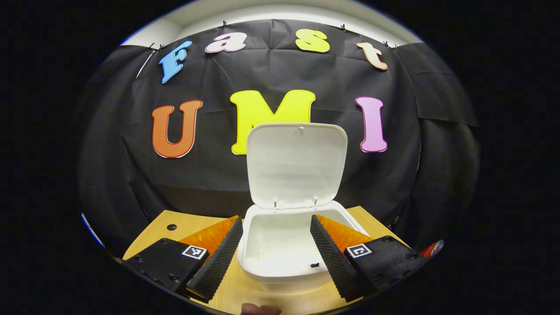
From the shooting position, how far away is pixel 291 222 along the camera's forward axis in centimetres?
27.5

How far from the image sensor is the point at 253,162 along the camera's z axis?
23.8 cm

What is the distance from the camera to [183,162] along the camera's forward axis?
0.498 m

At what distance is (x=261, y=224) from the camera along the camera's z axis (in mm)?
263

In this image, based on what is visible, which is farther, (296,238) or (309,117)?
(309,117)

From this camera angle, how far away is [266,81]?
484mm

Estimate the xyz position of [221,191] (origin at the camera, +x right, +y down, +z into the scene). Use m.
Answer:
(-0.252, 0.161, 0.551)

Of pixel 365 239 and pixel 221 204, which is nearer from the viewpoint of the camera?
pixel 365 239

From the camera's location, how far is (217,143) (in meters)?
0.514

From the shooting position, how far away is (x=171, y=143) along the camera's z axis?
1.553ft

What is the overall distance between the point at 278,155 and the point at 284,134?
41 mm

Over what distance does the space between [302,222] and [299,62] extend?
0.679 metres

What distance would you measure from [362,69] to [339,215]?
2.484 feet

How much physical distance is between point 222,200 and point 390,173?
0.877 metres

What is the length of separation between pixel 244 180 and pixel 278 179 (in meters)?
0.331

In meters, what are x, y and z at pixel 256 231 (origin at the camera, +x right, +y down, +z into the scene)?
(-0.050, 0.178, 0.259)

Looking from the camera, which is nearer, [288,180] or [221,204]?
[288,180]

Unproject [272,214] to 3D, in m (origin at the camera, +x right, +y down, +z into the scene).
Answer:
(-0.015, 0.129, 0.262)

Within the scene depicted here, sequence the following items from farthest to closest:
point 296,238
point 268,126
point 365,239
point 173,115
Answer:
point 173,115 → point 296,238 → point 268,126 → point 365,239

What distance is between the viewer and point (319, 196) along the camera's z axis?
0.276m

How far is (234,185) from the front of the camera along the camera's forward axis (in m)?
0.550

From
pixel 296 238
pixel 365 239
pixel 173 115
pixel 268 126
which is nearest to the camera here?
pixel 365 239

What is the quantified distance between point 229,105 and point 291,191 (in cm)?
44.9
